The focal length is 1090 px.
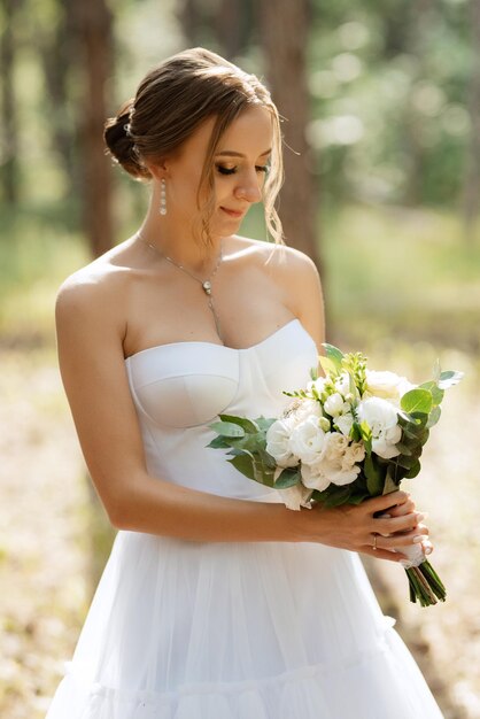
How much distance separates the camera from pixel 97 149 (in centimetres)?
864

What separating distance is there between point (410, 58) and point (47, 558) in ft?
82.7

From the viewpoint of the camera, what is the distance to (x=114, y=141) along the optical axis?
303 centimetres

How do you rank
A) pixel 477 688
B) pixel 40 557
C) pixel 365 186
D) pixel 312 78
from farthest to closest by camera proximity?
pixel 365 186 > pixel 312 78 > pixel 40 557 > pixel 477 688

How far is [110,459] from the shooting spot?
2.59m

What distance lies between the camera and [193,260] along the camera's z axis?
295 cm

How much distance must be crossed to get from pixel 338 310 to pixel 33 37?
770 inches

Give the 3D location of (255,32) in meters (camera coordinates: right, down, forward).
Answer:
(0.42, -8.82, 29.42)

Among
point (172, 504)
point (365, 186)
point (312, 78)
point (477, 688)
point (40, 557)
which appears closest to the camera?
point (172, 504)

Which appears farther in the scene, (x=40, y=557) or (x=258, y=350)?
(x=40, y=557)

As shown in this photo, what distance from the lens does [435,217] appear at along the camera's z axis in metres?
25.5

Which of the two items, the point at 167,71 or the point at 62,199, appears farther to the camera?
the point at 62,199

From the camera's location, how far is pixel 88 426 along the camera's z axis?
2.60 meters

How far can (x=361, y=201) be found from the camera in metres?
25.7

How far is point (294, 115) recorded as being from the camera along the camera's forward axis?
867 centimetres

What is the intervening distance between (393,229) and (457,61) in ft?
20.4

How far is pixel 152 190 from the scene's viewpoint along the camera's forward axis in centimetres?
295

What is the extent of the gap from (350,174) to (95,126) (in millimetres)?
17750

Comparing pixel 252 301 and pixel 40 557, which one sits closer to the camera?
pixel 252 301

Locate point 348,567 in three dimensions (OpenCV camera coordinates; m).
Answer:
(0.29, 0.56, 2.95)

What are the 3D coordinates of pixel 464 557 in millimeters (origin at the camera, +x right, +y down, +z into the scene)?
(1314, 1160, 6383)

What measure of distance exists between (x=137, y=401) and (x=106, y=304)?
0.26 metres

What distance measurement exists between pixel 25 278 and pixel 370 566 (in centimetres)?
1287
